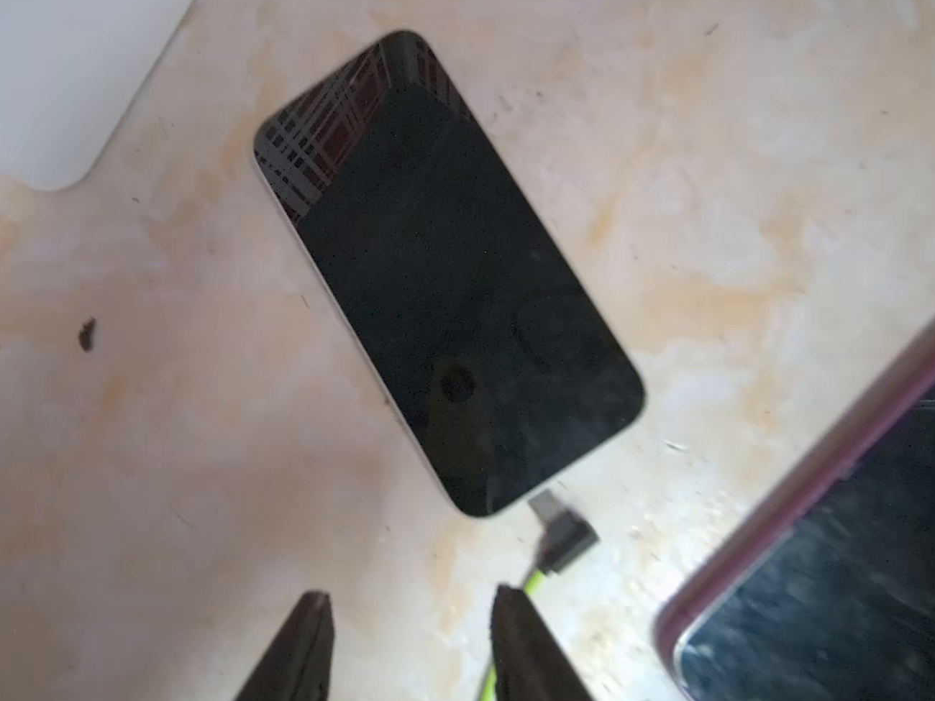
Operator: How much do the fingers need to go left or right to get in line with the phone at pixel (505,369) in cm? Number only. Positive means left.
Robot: -3.0
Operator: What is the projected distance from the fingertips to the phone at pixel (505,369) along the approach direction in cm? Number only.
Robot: 7.2
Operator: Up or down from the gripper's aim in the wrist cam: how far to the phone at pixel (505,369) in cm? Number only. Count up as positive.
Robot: 1.1
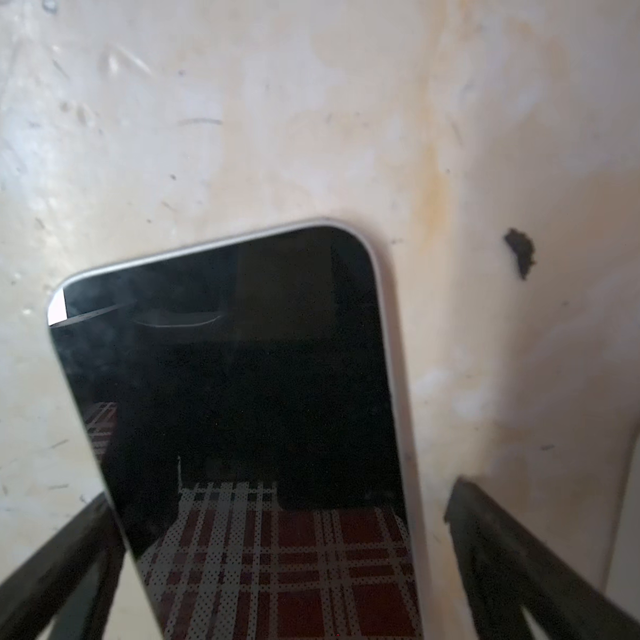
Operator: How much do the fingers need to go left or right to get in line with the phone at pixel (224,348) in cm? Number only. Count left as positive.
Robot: 1.5
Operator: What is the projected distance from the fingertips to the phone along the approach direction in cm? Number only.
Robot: 1.0
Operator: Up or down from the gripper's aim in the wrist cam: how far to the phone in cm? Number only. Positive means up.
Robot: 4.3
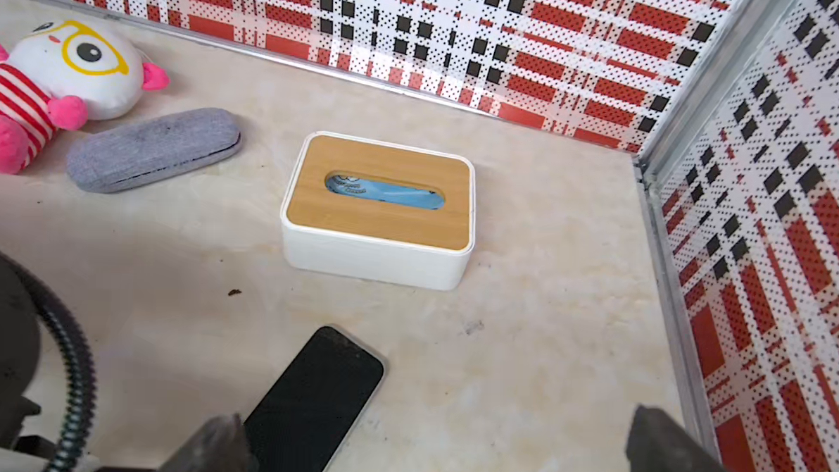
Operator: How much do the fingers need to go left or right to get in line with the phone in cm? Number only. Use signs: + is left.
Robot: 10.3
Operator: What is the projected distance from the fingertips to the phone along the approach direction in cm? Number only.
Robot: 18.9
